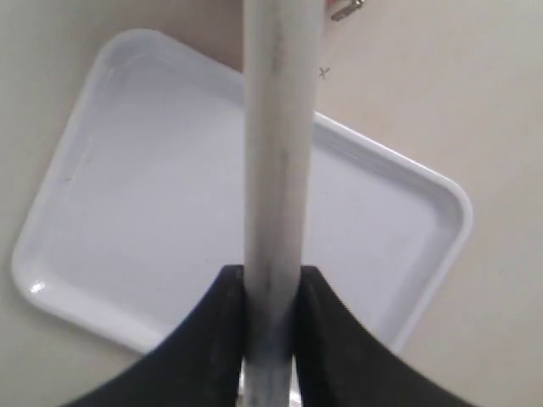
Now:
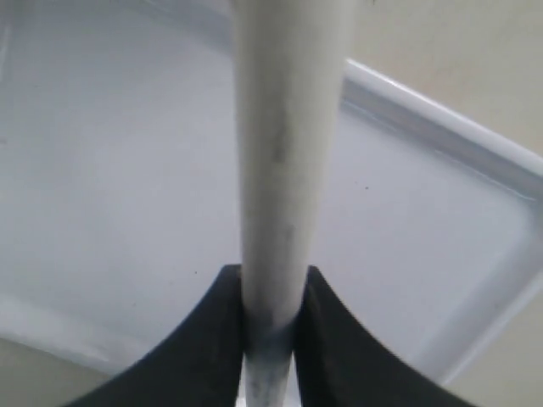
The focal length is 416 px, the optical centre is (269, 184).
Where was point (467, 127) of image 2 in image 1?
[385, 152]
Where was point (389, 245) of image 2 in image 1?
[343, 237]
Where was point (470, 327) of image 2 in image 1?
[407, 304]
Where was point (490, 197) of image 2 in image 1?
[407, 200]
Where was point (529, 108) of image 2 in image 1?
[423, 141]
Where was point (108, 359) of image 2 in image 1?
[133, 338]
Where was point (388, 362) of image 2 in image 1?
on the gripper
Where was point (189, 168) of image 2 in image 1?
[206, 180]
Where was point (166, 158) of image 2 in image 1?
[191, 173]
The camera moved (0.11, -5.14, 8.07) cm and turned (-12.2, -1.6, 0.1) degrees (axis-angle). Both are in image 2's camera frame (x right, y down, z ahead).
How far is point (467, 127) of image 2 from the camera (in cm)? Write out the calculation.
In image 1: (385, 152)
Lens distortion: small
Without the rotation = (385, 152) rotated by (12.2, 1.6, -0.1) degrees = (403, 59)
Parallax in y = 59 - 127 = -68 px
Pixels from centre = 59 - 184 = -125 px
Depth = (focal length * move down - pixels from centre * move ahead) / parallax = (416 * (-5.14) - (-125) * 8.07) / (-68) = (-2138.24 - (-1008.75)) / (-68) = -1129.49 / (-68) = 16.6 cm
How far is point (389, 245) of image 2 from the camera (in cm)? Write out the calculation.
In image 1: (343, 237)
Lens distortion: small
Without the rotation = (343, 237) rotated by (12.2, 1.6, -0.1) degrees = (355, 148)
Parallax in y = 148 - 245 = -97 px
Pixels from centre = 148 - 184 = -36 px
Depth = (focal length * move down - pixels from centre * move ahead) / parallax = (416 * (-5.14) - (-36) * 8.07) / (-97) = (-2138.24 - (-290.52)) / (-97) = -1847.72 / (-97) = 19.0 cm
